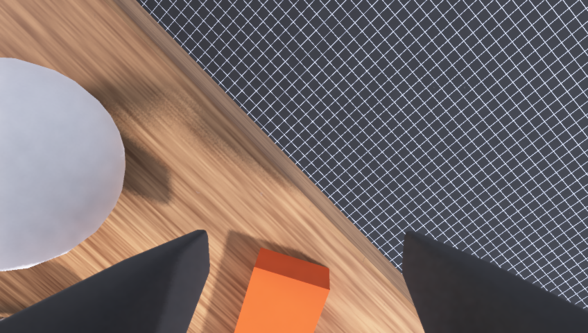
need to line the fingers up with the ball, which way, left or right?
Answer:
left
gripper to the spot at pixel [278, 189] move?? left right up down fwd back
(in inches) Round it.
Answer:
left 0, up 1 and forward 1
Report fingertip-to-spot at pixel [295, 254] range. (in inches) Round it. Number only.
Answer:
1
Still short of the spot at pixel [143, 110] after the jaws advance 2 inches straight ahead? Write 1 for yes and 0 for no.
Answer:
0
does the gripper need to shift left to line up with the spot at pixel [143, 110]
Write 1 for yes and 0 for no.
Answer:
1
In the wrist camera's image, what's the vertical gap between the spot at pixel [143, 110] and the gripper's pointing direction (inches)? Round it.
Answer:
up 2
